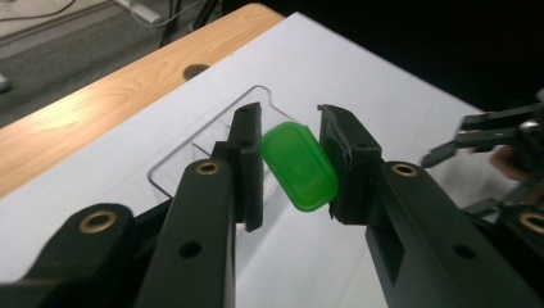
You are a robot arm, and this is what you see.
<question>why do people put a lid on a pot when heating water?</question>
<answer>A lid traps heat so the water boils faster.</answer>
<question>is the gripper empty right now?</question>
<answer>No, it's holding something between its fingers.</answer>
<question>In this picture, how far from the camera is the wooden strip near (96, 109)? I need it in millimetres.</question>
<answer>346 mm</answer>
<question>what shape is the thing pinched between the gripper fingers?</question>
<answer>It's roughly a rectangle with rounded corners.</answer>
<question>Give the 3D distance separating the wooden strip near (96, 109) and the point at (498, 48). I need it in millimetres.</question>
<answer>759 mm</answer>
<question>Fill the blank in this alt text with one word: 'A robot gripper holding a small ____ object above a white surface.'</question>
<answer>Green</answer>
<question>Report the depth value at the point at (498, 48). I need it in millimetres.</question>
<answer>587 mm</answer>
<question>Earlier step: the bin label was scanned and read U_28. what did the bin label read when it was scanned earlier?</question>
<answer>The bin label read U_28.</answer>
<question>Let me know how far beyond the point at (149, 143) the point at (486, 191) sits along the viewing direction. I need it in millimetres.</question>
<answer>54 mm</answer>
